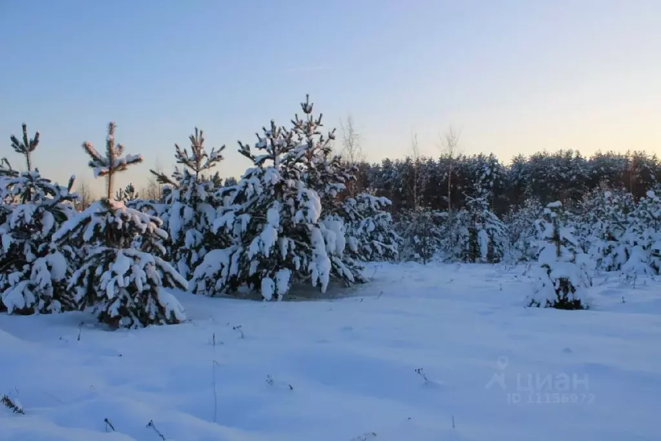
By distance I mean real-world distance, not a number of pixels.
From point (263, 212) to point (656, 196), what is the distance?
411 inches

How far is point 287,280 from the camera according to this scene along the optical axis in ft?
26.9

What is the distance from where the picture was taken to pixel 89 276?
6176mm

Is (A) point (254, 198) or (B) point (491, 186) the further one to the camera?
(B) point (491, 186)

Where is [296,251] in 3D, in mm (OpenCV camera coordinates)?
(-664, 607, 8703)

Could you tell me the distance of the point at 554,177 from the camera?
45.1 m

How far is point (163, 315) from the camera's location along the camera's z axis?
6.33 metres

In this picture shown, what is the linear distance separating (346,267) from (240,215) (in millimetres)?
2533

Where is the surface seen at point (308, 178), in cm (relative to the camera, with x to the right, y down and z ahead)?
(-48, -92, 991)

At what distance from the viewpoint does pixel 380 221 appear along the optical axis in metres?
18.6

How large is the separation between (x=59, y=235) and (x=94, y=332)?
1353 mm

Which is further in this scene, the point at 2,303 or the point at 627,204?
the point at 627,204

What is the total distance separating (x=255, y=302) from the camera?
26.1 feet

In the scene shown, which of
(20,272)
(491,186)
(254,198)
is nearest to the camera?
(20,272)

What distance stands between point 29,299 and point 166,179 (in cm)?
347

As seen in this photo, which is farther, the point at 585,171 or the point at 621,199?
the point at 585,171

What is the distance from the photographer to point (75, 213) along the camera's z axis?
25.0ft

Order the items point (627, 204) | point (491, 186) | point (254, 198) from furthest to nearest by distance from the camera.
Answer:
point (491, 186) → point (627, 204) → point (254, 198)

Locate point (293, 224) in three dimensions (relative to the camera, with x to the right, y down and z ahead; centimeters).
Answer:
(-74, 8, 890)

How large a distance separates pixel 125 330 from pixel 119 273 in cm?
78

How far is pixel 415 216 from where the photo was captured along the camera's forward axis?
21.1 metres

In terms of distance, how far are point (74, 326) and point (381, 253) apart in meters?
9.29

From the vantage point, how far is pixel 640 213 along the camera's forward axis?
12672 mm
